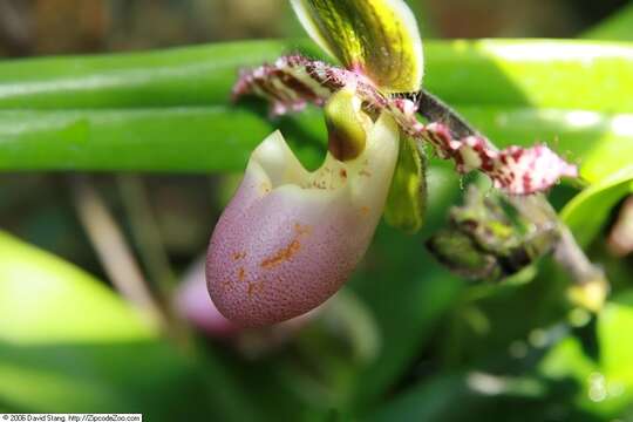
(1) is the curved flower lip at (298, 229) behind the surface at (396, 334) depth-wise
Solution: No.
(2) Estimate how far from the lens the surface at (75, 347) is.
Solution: 0.299 m.
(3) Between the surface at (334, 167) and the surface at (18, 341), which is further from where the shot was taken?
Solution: The surface at (18, 341).
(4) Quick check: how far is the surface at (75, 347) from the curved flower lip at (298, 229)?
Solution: 0.098 m.
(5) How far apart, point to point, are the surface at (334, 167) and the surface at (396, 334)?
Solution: 0.098 m.
